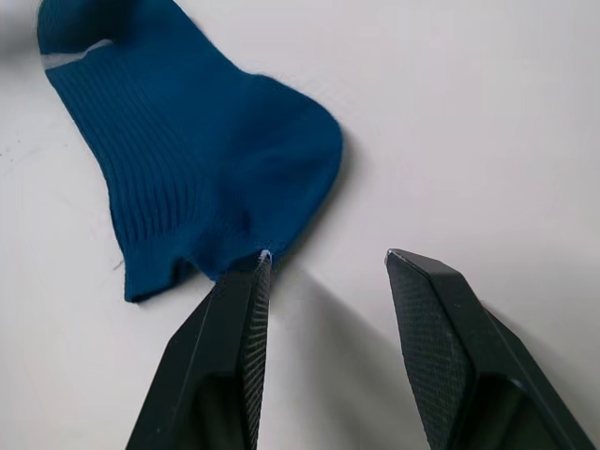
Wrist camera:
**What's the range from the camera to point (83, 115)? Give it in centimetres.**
Roughly 17.8 cm from the viewpoint.

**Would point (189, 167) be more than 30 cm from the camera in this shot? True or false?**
false

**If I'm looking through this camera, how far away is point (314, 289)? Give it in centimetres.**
It's roughly 11.4 cm from the lens.

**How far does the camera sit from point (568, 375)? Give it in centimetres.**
About 8.9 cm.

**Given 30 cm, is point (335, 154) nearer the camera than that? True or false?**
true

